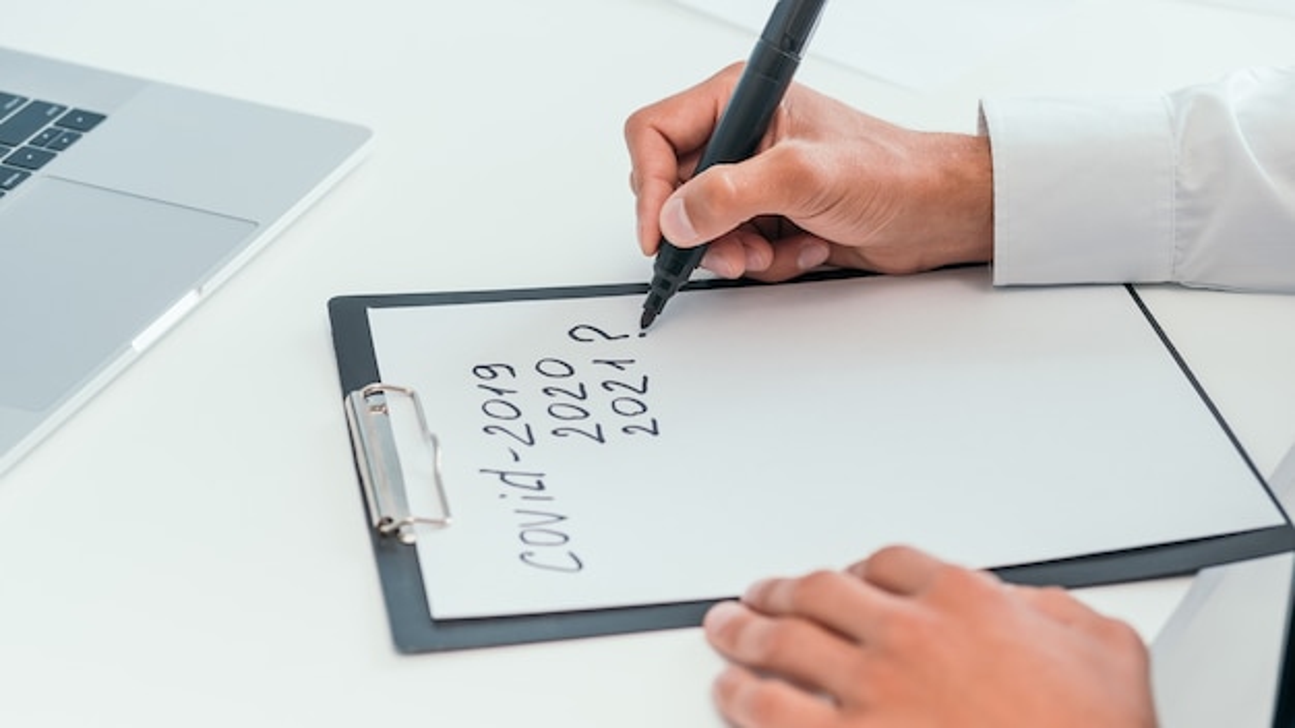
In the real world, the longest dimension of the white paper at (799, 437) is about 294 millimeters.
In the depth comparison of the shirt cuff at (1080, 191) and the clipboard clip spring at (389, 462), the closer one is the clipboard clip spring.
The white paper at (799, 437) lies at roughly 918 millimeters from the camera.
